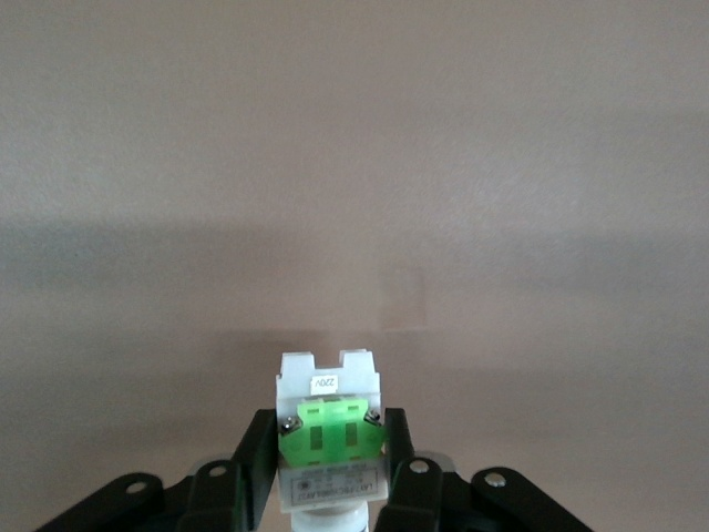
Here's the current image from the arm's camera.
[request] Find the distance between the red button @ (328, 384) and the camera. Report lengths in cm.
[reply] Depth: 15.6 centimetres.
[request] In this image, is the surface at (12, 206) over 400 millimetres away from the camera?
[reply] no
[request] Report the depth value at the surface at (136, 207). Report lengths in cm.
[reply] About 19.6 centimetres from the camera.
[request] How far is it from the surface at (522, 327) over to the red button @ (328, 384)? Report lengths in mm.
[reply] The distance is about 116 millimetres.
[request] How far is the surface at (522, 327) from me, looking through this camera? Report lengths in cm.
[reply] Roughly 22.1 centimetres.
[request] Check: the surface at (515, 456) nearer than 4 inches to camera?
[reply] no
